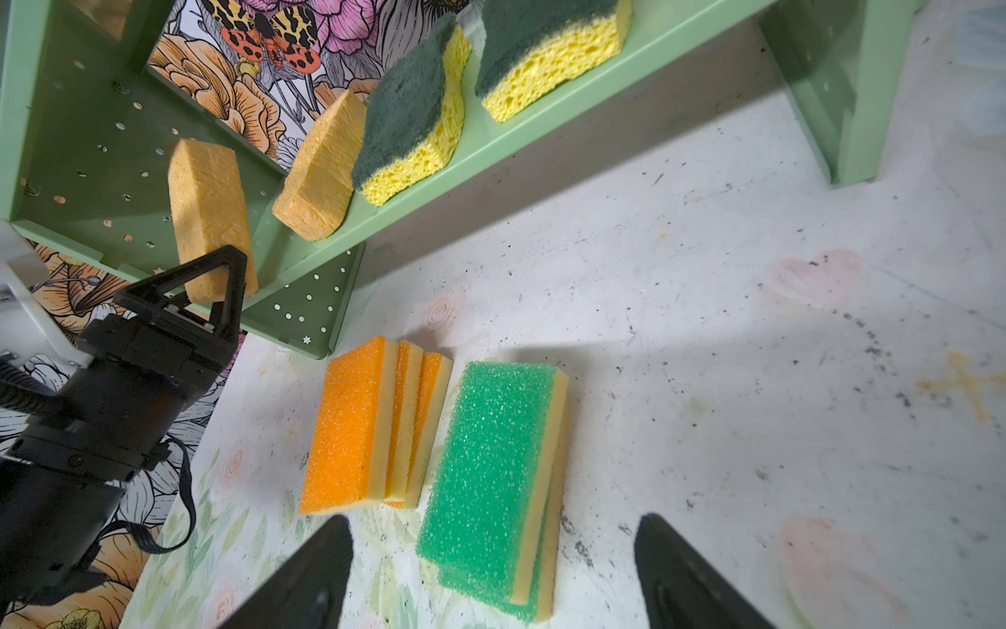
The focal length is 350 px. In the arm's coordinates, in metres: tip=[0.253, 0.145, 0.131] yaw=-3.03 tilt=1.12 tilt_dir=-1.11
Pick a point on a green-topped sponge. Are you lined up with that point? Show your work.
Green-topped sponge: at (417, 103)
Spot straight below the gripper: (631, 544)
Gap right in the image: about -0.031 m
Gap up in the image: about 0.194 m
Image right, in the arm's axes = (cos(yaw), sin(yaw)) = (cos(-3.03), sin(-3.03)) = (-0.994, -0.111)
Image up, in the arm's axes = (-sin(yaw), cos(yaw)) = (0.111, -0.994)
Move = gap right * image right + gap up * image up = -0.031 * (-0.994, -0.111) + 0.194 * (0.111, -0.994) = (0.052, -0.189) m
Goal = tip + move = (0.253, 0.145) + (0.052, -0.189) = (0.305, -0.044) m
Distance to move = sqrt(0.052^2 + (-0.189)^2) = 0.196 m
Lined up (within 0.02 m)? 0.196 >= 0.02, so no
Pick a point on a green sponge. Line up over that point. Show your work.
Green sponge: at (480, 531)
Spot straight below the gripper: (631, 544)
Gap right in the image: about -0.066 m
Gap up in the image: about 0.006 m
Image right, in the arm's axes = (cos(yaw), sin(yaw)) = (cos(-3.03), sin(-3.03)) = (-0.994, -0.111)
Image up, in the arm's axes = (-sin(yaw), cos(yaw)) = (0.111, -0.994)
Move = gap right * image right + gap up * image up = -0.066 * (-0.994, -0.111) + 0.006 * (0.111, -0.994) = (0.066, 0.001) m
Goal = tip + move = (0.253, 0.145) + (0.066, 0.001) = (0.319, 0.146) m
Distance to move = sqrt(0.066^2 + 0.001^2) = 0.066 m
Lined up already (within 0.02 m)? 0.066 >= 0.02, so no
